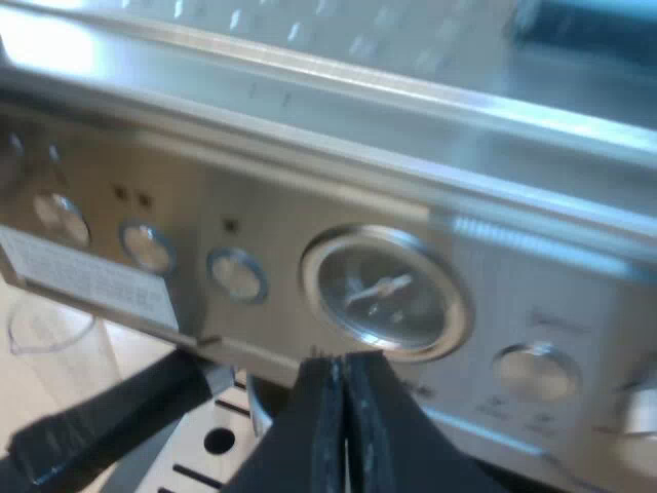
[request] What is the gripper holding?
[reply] Nothing that can be seen
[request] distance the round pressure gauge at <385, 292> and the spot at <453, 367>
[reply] 2.9 centimeters.
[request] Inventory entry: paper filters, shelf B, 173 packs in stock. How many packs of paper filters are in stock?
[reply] There are 173 packs of paper filters in stock.
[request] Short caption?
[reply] Espresso machine front panel close-up
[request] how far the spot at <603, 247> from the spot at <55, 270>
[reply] 17.5 centimeters.
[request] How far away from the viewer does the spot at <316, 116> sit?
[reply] 14.3 centimeters.
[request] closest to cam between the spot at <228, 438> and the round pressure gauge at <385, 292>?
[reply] The round pressure gauge at <385, 292>.
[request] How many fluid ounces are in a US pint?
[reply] There are 16 US fluid ounces in a US pint.
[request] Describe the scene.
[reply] A shiny metal coffee machine fills most of the view, with a row of round buttons and a dial gauge on its front panel. A black handle sticks out at the lower left above a slotted metal tray. Dark gripper fingers reach in from the bottom edge.
